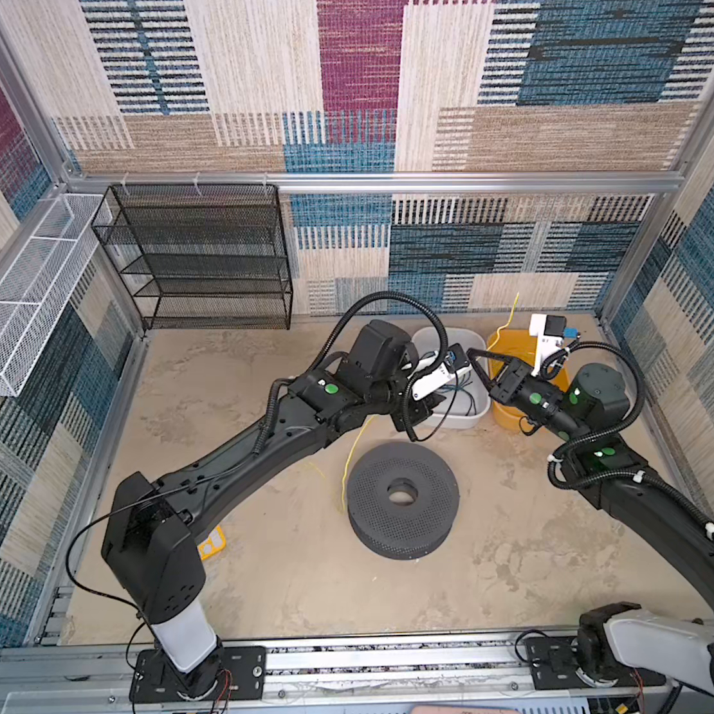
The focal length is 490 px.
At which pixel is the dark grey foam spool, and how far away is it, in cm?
(384, 528), 82.4 cm
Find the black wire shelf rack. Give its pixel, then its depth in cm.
(188, 256), 112.3 cm
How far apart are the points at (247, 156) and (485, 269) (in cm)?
60.7
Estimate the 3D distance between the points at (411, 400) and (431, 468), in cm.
26.4
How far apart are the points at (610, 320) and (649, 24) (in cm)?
67.4
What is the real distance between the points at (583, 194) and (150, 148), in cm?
88.4
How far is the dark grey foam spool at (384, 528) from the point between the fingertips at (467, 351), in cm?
32.9
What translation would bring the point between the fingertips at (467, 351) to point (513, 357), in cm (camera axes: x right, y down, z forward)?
5.4, 1.1, -5.4
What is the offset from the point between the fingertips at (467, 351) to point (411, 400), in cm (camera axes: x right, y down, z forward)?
-9.7, 7.1, -7.4
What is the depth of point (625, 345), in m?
1.220
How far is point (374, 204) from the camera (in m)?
1.045
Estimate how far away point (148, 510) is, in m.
0.470
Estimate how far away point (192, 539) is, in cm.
43.6
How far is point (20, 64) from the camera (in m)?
0.808
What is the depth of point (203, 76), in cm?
82.6
